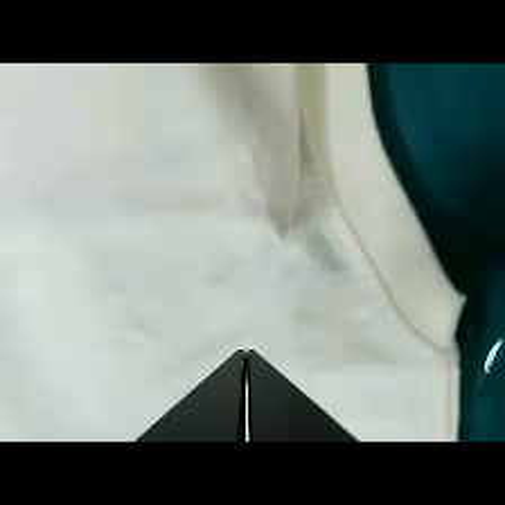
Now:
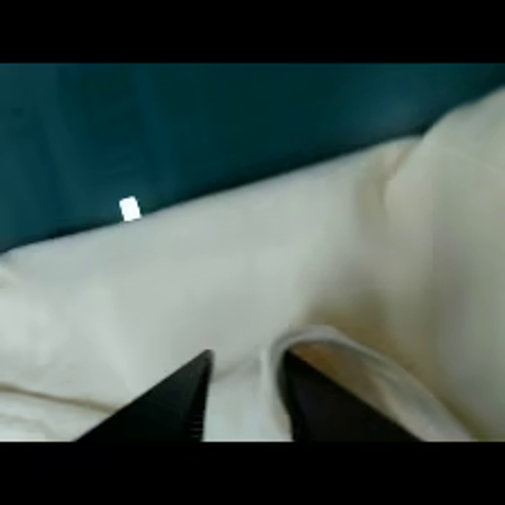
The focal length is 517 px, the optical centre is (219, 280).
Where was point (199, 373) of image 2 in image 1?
on the gripper
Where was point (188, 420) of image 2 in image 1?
on the gripper
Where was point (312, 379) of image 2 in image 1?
on the gripper
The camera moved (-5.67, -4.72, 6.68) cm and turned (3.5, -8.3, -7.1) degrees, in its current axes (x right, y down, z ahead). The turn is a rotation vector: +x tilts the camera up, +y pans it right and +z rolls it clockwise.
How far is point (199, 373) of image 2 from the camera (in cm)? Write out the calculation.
In image 1: it moves with the camera, so can't triangulate
Depth ~ 14.6 cm
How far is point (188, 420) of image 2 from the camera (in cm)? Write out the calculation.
In image 1: it moves with the camera, so can't triangulate
Depth ~ 13.3 cm
